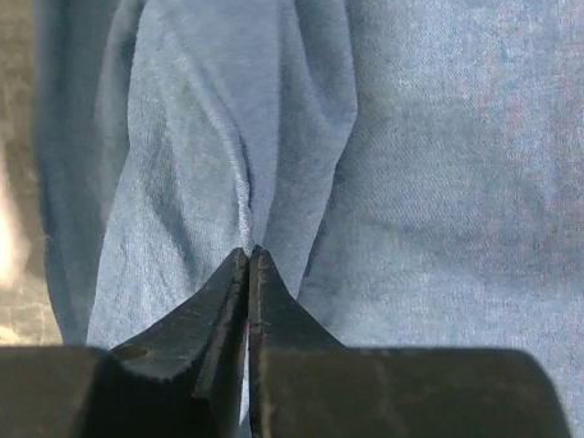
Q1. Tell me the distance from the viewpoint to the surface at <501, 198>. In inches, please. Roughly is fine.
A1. about 7 inches

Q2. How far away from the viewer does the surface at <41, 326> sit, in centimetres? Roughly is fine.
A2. about 31 centimetres

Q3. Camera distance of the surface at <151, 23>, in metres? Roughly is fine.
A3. about 0.18 metres

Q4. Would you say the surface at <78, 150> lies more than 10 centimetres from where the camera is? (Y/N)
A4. Y

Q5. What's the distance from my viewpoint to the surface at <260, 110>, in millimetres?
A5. about 161 millimetres

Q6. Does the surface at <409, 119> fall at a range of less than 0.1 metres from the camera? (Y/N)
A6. N

